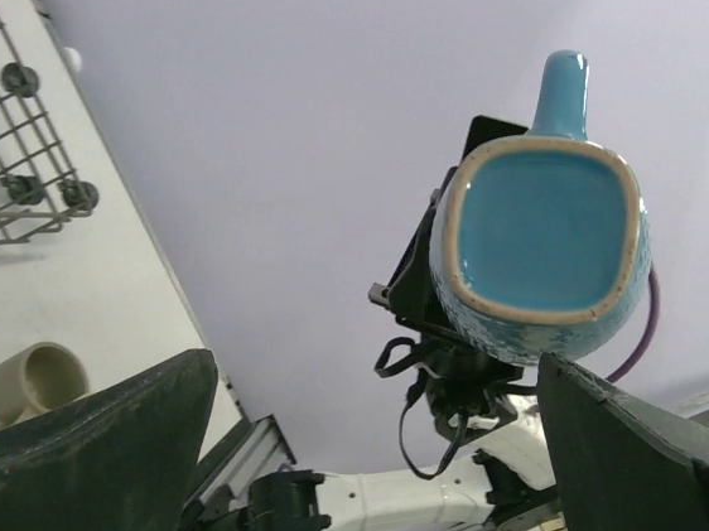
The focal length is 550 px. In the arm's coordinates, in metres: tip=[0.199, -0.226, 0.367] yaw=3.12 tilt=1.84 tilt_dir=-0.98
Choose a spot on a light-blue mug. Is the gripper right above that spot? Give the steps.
Light-blue mug: at (539, 235)
Going straight down, the gripper lands at: (374, 359)
Error right in the image ≈ -0.013 m (as if seen from straight overhead; perspective puts the point's pixel right of the landing spot)
Error up in the image ≈ 0.000 m
Image right, in the arm's axes = (cos(yaw), sin(yaw)) = (cos(3.12), sin(3.12)) = (-1.000, 0.022)
Image up, in the arm's axes = (-sin(yaw), cos(yaw)) = (-0.022, -1.000)
Move = error right * image right + error up * image up = -0.013 * (-1.000, 0.022) + 0.000 * (-0.022, -1.000) = (0.013, 0.000) m
Goal = tip + move = (0.199, -0.226) + (0.013, 0.000) = (0.212, -0.226) m
Distance to move = sqrt(0.013^2 + 0.000^2) = 0.013 m
Lined up (within 0.02 m)? 0.013 < 0.02, so yes
